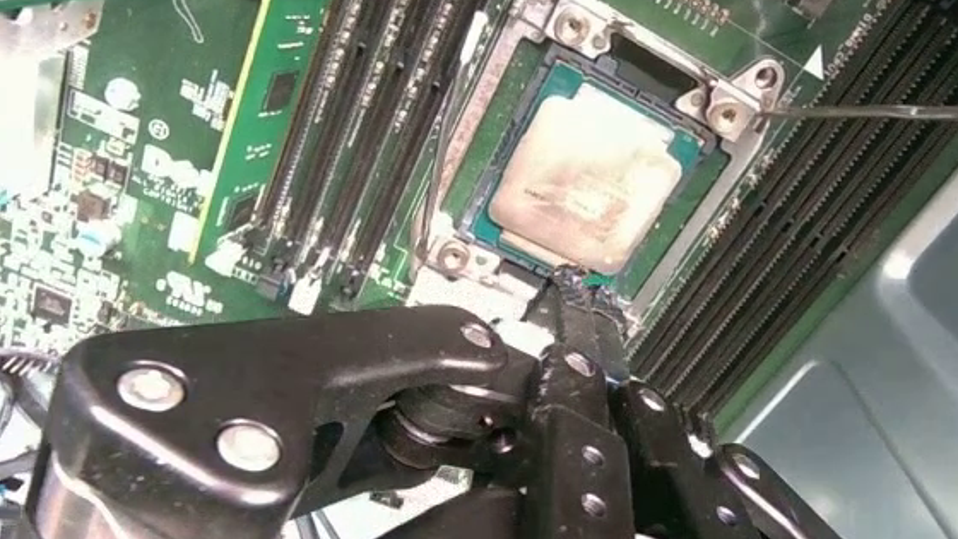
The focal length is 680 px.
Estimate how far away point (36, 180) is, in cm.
18.7
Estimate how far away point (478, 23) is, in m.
0.168
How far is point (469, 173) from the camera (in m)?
0.189
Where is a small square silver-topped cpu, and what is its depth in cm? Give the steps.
Position in the image: (589, 180)
Endpoints: (544, 261), (629, 106)
Size in the image = √((629 − 544)² + (261 − 106)²) = 177 px
Real size ≈ 4.8 cm
Depth = focal length × real size / size in the image = 680 × 4.8 / 177 = 18.4 cm
